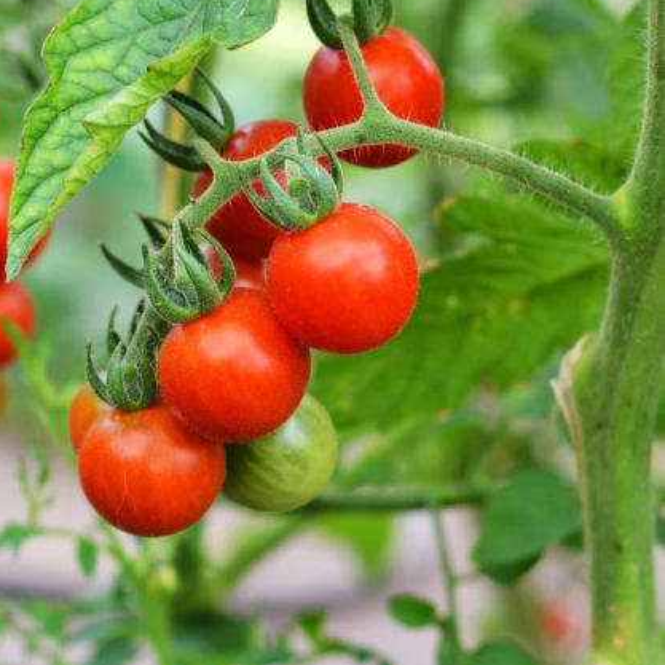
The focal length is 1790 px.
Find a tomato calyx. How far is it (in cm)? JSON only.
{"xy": [187, 278], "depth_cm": 34.0}
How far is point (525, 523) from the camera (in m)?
0.46
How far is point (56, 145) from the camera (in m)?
0.33
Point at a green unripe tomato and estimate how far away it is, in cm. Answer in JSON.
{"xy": [284, 463], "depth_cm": 37.0}
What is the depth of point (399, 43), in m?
0.37
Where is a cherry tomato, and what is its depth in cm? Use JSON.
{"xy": [233, 370], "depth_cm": 34.1}
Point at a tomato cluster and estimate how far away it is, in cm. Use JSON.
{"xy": [260, 314], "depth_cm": 34.7}
